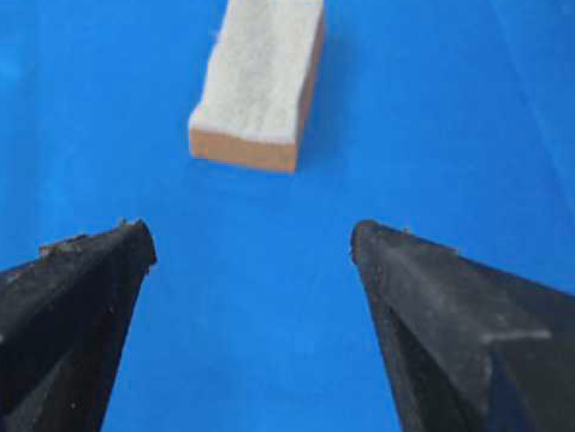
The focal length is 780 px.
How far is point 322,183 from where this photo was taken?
412mm

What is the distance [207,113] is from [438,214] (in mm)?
129

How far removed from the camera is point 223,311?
0.372 m

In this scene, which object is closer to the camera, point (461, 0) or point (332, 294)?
point (332, 294)

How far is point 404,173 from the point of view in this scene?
1.369 ft

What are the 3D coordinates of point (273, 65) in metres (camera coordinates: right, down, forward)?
(-0.008, -0.082, 0.427)

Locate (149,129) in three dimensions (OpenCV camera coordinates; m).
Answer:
(-0.076, -0.048, 0.427)

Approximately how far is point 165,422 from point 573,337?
28.2cm

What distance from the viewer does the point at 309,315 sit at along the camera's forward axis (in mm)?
372

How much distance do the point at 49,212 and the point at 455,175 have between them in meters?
0.213

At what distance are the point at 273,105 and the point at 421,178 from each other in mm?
87

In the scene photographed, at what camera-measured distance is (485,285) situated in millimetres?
103

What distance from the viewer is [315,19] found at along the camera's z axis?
438 millimetres

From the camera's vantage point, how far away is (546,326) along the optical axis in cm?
8.8

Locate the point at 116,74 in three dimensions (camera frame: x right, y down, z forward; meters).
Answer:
(-0.099, -0.082, 0.448)

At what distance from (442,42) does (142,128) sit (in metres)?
0.185

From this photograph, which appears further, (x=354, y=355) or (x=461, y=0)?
(x=461, y=0)

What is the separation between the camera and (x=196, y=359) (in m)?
0.359

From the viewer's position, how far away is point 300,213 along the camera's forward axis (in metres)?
0.402

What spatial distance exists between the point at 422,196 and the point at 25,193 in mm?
207

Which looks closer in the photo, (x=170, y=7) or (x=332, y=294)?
(x=332, y=294)
